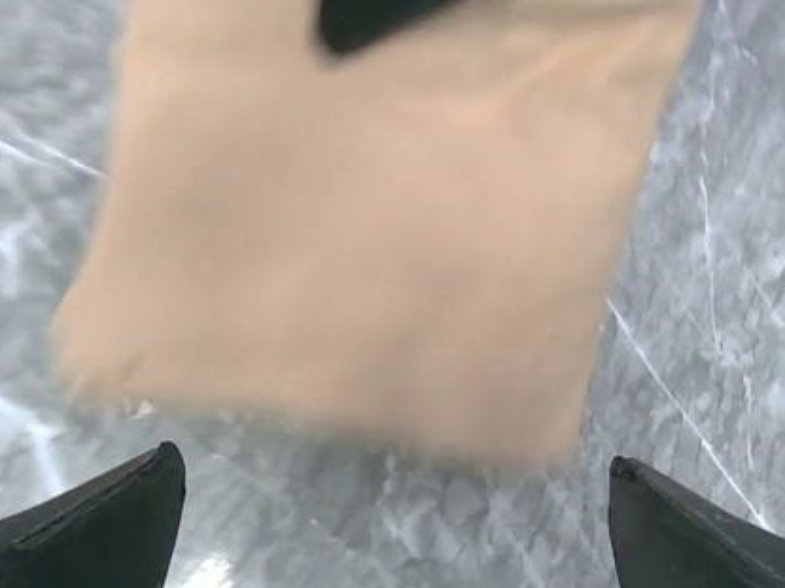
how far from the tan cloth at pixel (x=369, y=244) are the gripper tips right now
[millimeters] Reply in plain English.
Straight-line range from the fingertips to the tan cloth at pixel (x=369, y=244): 179 mm.
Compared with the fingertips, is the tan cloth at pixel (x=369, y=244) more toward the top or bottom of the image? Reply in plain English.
The tan cloth at pixel (x=369, y=244) is nearer the top of the image than the fingertips.
